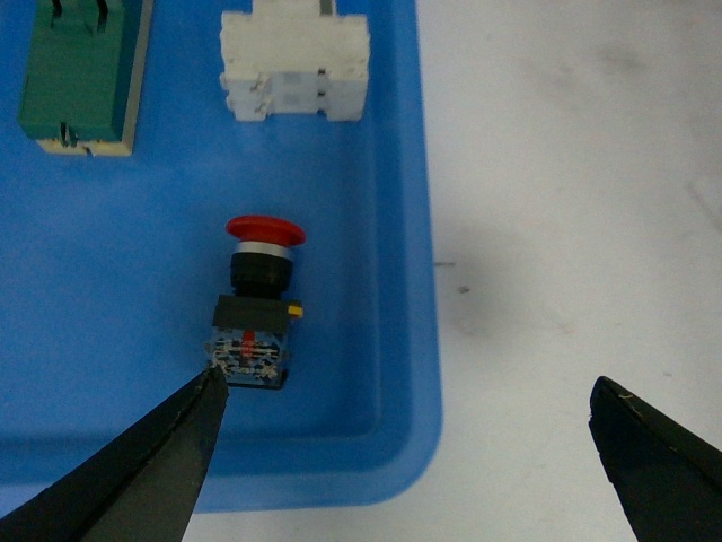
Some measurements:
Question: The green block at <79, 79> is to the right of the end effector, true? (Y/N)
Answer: N

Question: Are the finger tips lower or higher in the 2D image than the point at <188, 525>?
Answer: The finger tips are higher in the 2D image.

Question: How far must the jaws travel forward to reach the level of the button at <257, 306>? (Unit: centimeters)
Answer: It's 8.7 cm.

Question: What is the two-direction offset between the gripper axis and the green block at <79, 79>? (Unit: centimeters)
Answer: You'd move 14.7 cm left and 4.4 cm up.

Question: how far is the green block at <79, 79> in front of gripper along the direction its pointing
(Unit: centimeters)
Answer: Something like 16.1 cm.

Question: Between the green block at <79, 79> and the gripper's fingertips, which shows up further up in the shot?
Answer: In the shot, the green block at <79, 79> appears further up.

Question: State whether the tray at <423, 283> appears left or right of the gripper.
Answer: Hmm, right.

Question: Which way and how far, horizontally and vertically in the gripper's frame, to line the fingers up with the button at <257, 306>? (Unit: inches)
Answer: Move 2.1 in left and 1.6 in down.

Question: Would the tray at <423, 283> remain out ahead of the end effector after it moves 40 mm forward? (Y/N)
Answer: Y

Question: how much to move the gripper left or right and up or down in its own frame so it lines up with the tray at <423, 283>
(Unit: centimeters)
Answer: The gripper should go 2.1 cm right and 4.0 cm down.

